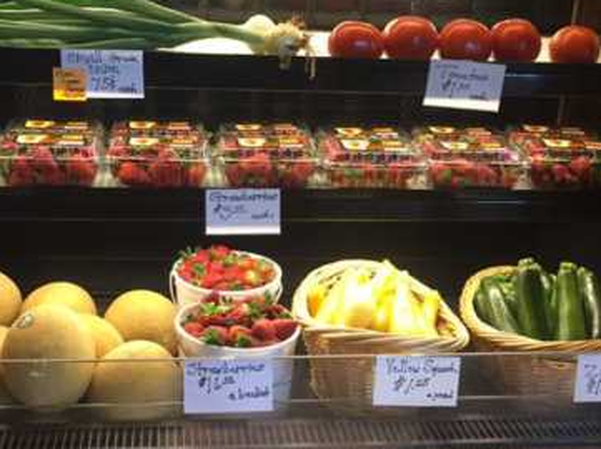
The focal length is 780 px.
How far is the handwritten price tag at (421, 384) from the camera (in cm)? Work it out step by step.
Opposite edges: (372, 381), (459, 381)
Actual size ≈ 17.7 cm
Size in pixels = 459 - 372 = 87 px
Depth = focal length · actual size / size in pixels = 780 · 17.7 / 87 = 158.7 cm
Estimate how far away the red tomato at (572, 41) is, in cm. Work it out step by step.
Opposite edges: (549, 44), (600, 44)
Actual size ≈ 11.8 cm
Size in pixels = 600 - 549 = 51 px
Depth = focal length · actual size / size in pixels = 780 · 11.8 / 51 = 180.5 cm
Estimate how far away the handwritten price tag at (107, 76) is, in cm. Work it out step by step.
Opposite edges: (60, 66), (143, 68)
Actual size ≈ 17.5 cm
Size in pixels = √((143 - 60)² + (68 - 66)²) = 83 px
Depth = focal length · actual size / size in pixels = 780 · 17.5 / 83 = 164.5 cm
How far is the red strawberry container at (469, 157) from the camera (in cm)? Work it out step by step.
Opposite edges: (424, 156), (519, 157)
Actual size ≈ 23.0 cm
Size in pixels = √((519 - 424)² + (157 - 156)²) = 95 px
Depth = focal length · actual size / size in pixels = 780 · 23.0 / 95 = 188.8 cm
